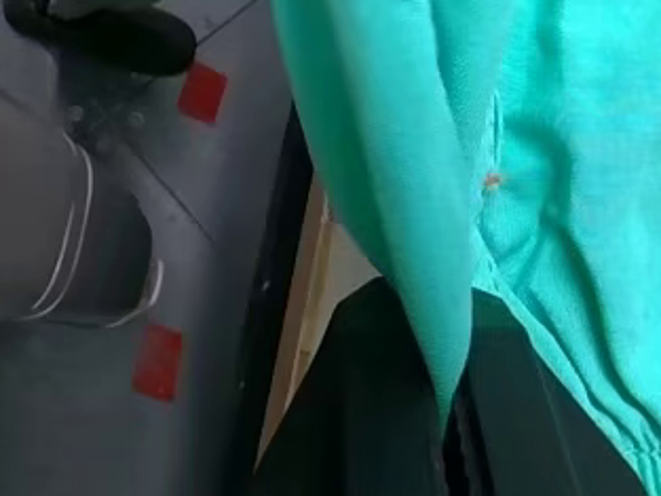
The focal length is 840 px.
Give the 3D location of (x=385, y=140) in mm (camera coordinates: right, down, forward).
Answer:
(4, -9, 67)

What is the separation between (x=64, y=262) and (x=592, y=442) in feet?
0.99

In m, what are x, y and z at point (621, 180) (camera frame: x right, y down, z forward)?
(0.038, -0.009, 0.108)

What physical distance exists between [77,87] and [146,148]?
8.9 centimetres

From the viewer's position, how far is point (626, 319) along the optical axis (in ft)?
0.35

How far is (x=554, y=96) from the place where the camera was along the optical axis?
115 mm

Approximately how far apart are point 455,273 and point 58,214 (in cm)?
28.3

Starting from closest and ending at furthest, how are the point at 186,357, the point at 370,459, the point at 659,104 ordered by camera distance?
1. the point at 370,459
2. the point at 659,104
3. the point at 186,357

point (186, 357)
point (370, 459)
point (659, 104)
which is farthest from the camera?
point (186, 357)

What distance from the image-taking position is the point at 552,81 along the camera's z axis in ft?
0.38

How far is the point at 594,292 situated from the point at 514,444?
0.148ft

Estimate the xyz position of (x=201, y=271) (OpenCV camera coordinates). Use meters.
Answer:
(-0.127, 0.023, 0.830)

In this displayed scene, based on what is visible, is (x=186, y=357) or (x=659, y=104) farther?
(x=186, y=357)

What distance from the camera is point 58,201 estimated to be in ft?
1.08

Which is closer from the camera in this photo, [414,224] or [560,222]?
[414,224]

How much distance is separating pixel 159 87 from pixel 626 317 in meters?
0.76

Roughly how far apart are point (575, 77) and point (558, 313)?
0.03 m

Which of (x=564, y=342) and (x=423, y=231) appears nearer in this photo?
(x=423, y=231)

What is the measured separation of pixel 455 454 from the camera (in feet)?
0.23

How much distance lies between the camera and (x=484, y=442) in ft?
0.22

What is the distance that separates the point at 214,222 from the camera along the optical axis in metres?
0.83

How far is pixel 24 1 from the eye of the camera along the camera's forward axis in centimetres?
71.7

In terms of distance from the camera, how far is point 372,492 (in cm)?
6.4
